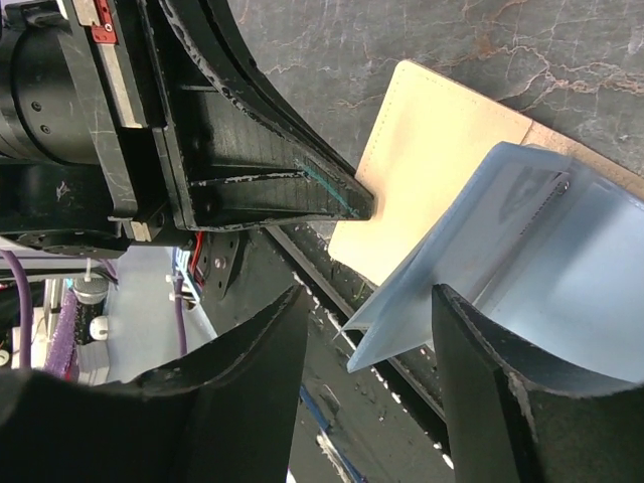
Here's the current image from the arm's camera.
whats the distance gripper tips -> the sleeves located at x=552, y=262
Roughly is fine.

roughly 0.07m

